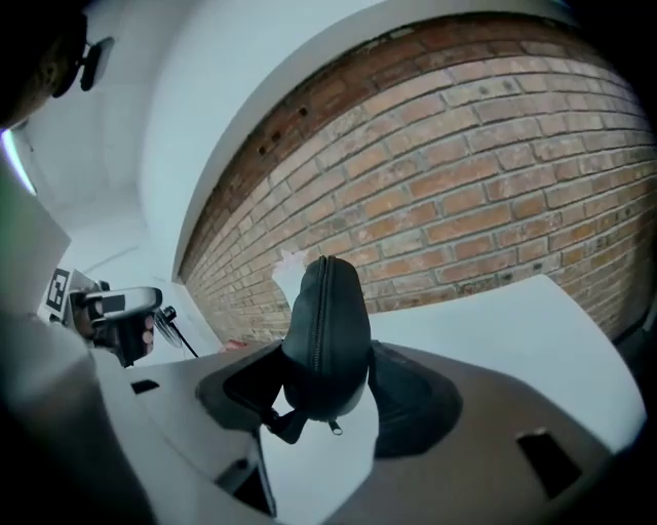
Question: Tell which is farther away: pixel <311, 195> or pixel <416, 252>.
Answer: pixel <311, 195>

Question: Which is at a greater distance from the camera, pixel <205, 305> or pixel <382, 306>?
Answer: pixel <205, 305>

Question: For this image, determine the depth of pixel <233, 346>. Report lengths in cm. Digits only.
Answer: 108.8

